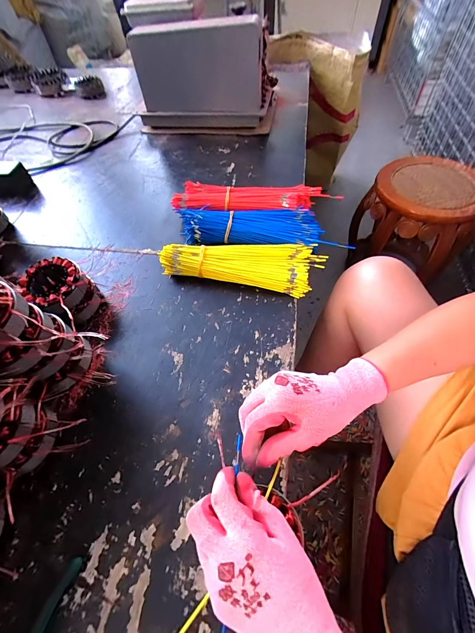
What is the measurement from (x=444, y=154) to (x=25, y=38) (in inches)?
79.65

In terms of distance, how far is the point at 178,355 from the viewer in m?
0.420

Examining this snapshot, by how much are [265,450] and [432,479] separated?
0.231 metres

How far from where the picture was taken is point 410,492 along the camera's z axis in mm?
359

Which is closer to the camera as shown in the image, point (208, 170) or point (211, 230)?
point (211, 230)

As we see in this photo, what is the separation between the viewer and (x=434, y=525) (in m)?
0.320

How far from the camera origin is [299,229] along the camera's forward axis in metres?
0.498

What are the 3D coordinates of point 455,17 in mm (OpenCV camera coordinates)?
(939, -1291, 1248)

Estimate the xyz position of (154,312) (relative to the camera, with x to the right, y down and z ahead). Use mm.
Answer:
(-134, -6, 465)

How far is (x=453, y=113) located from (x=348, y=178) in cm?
49.6

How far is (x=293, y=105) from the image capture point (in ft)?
2.723

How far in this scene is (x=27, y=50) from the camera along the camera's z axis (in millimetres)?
1410

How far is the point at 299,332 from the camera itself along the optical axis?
1057mm

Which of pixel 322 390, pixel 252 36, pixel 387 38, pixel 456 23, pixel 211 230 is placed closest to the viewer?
pixel 322 390

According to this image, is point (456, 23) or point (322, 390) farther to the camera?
point (456, 23)

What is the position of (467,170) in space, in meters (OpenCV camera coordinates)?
(0.737, -0.467, 0.925)

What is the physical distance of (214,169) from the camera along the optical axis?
2.212 feet

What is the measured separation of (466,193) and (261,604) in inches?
40.94

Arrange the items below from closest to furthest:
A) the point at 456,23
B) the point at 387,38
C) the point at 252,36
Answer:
the point at 252,36 < the point at 456,23 < the point at 387,38

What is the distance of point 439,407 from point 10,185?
0.916m

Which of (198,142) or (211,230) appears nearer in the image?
(211,230)

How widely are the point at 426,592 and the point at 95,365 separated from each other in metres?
0.465

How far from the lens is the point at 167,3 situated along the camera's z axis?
0.643m
